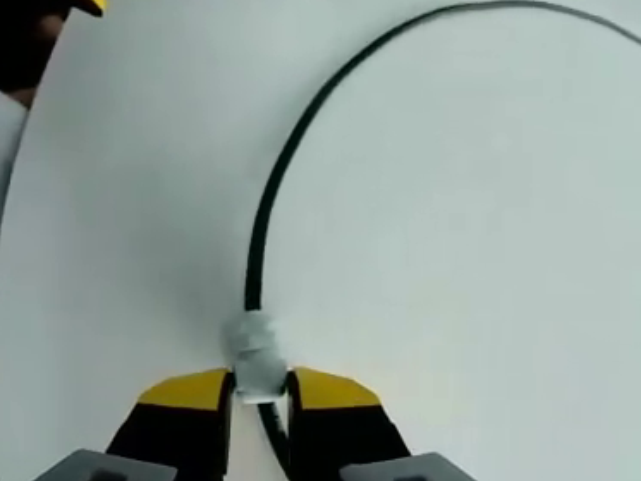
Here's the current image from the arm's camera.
how far away is the small pale gland at (x=255, y=353) from the surface at (x=375, y=98) Approx. 15.3 cm.
What's the distance between the surface at (x=217, y=55) and the surface at (x=535, y=100)? Approx. 22.2 cm.
camera to the surface at (x=375, y=98) distance pls Approx. 19.8 cm.
hey which is further back, the surface at (x=217, y=55) or the small pale gland at (x=255, y=353) The surface at (x=217, y=55).
need distance the surface at (x=43, y=133) to the surface at (x=372, y=114) Approx. 22.4 cm.
Estimate the camera's range to the surface at (x=372, y=114). Approx. 19.2 cm.
